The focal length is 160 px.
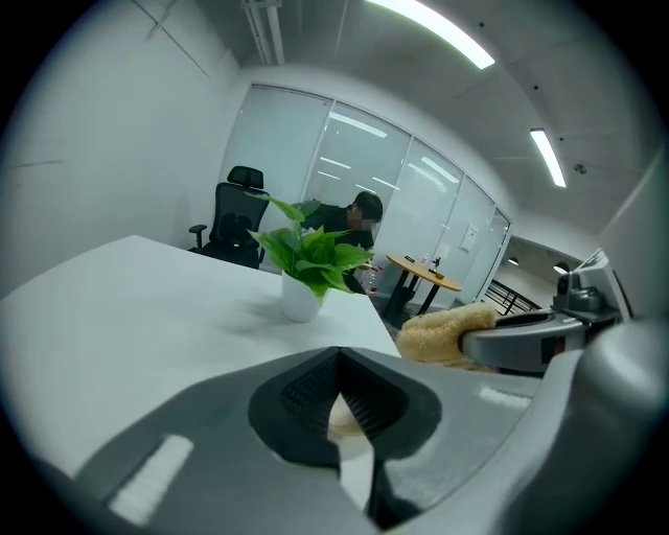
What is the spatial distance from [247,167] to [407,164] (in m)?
1.897

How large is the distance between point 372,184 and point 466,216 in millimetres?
1735

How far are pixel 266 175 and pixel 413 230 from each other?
2.062 m

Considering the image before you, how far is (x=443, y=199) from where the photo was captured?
1.960m

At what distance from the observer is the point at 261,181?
131.0 cm

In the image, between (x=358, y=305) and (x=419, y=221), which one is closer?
(x=358, y=305)

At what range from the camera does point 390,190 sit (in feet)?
6.081

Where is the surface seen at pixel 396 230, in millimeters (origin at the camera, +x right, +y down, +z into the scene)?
(830, -525, 2045)

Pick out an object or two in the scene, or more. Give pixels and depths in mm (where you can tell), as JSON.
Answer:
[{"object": "bowl", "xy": [342, 420]}, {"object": "scrubber", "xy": [444, 330], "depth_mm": 120}]

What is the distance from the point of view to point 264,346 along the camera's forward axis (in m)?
0.221

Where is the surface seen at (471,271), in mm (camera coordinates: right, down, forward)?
(2614, 47, 2482)

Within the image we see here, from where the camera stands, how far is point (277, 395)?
47 mm

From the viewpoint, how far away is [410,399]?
44 millimetres

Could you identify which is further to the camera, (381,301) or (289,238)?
(381,301)

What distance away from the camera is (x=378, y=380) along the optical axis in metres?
0.064

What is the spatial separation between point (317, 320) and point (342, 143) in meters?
2.052

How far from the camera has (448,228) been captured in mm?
2127

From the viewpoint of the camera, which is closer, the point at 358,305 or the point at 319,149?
the point at 358,305
